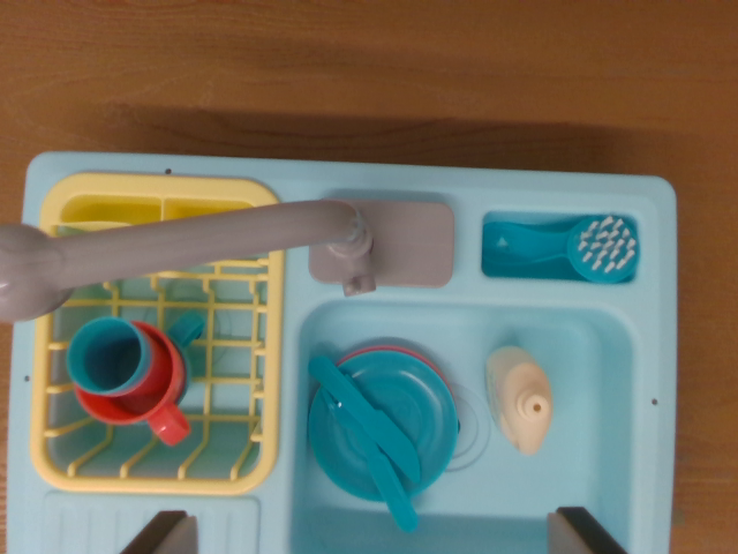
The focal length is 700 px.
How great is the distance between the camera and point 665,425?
0.42 metres

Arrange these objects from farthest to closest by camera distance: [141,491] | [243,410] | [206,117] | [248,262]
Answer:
[206,117], [243,410], [248,262], [141,491]

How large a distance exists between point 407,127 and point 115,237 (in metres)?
0.32

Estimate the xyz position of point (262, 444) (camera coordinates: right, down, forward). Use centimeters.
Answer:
(-6.5, 9.3, 41.0)

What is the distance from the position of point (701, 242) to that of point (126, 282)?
0.41m

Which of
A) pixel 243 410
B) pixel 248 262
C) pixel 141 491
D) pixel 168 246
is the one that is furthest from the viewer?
pixel 243 410

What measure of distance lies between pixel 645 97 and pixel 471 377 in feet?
0.80

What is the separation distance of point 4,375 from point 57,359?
12.2cm

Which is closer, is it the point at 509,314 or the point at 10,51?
the point at 509,314

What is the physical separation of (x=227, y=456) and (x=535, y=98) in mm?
331

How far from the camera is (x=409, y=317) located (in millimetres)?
479

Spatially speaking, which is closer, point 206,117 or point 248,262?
point 248,262

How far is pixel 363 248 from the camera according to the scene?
0.36m

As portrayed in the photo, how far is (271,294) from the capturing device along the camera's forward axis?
41.0cm

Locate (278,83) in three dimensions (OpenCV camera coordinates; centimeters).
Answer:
(-7.0, -14.7, 51.6)

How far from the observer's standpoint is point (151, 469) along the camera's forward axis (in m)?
0.42

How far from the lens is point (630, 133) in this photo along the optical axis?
52.2 cm

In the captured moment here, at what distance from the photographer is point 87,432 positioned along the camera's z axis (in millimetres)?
443

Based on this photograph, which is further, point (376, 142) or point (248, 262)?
point (376, 142)

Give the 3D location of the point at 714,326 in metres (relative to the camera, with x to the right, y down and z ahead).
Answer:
(0.250, 0.030, 0.522)

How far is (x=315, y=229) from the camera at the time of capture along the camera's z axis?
0.858 ft

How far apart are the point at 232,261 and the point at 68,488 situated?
161 millimetres

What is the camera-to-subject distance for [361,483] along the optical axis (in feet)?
1.52
